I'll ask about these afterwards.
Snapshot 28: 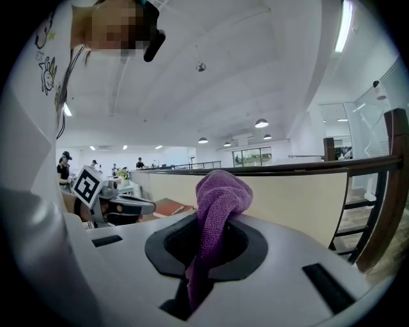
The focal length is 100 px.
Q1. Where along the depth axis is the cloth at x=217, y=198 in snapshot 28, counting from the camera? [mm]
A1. Approximately 88 millimeters.

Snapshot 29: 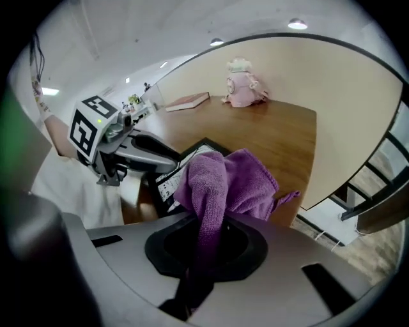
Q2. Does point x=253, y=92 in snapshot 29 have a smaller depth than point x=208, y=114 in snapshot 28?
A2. Yes.

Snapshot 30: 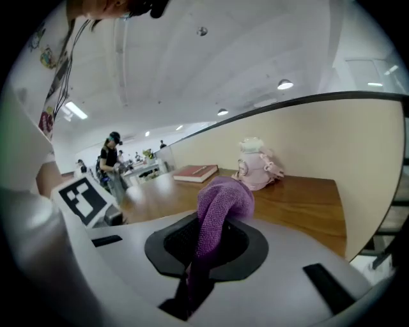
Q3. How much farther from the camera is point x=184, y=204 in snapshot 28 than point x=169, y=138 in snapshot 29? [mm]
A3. 465 millimeters.

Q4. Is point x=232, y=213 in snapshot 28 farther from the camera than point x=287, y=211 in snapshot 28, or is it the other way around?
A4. Point x=287, y=211 in snapshot 28.

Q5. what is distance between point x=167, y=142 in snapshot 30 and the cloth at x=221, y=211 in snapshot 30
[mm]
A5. Approximately 6008 millimeters.

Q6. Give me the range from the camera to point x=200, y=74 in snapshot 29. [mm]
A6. Approximately 465 millimeters.

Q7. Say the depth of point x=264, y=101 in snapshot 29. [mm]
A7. Approximately 308 millimeters.

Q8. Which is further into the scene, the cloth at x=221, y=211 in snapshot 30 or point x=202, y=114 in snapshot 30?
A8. Point x=202, y=114 in snapshot 30.

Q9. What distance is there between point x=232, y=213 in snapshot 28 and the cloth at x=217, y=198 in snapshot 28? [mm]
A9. Approximately 25 millimeters.

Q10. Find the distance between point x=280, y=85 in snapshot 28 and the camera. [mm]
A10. Approximately 2263 millimeters.

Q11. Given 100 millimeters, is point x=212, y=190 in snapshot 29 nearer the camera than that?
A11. Yes.

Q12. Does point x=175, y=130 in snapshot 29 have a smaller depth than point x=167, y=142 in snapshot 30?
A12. Yes.

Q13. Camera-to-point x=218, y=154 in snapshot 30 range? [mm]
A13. Approximately 579 millimeters.

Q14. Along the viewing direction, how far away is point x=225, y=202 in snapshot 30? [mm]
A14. Approximately 82 millimeters.

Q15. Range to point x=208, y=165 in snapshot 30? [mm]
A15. Approximately 605 millimeters.

